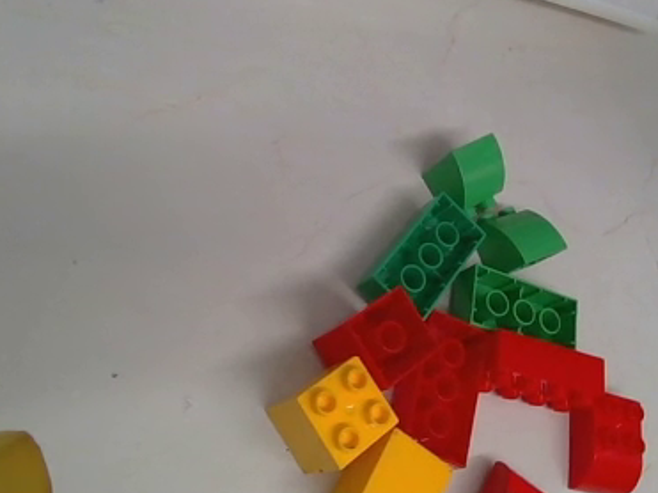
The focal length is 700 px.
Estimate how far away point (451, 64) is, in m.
0.41
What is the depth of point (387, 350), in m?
0.28
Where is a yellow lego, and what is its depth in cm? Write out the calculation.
Location: (329, 424)
Endpoints: (312, 383), (357, 456)
Apparent size = sqrt((357 - 312)^2 + (456 - 383)^2) = 86 px
True size ≈ 3.1 cm
Distance = focal length * true size / apparent size = 700 * 3.1 / 86 = 25.2 cm
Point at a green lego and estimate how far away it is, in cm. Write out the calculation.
Location: (435, 250)
Endpoints: (399, 241), (447, 283)
Apparent size = sqrt((447 - 399)^2 + (283 - 241)^2) = 64 px
True size ≈ 3.0 cm
Distance = focal length * true size / apparent size = 700 * 3.0 / 64 = 32.8 cm
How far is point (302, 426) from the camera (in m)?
0.27
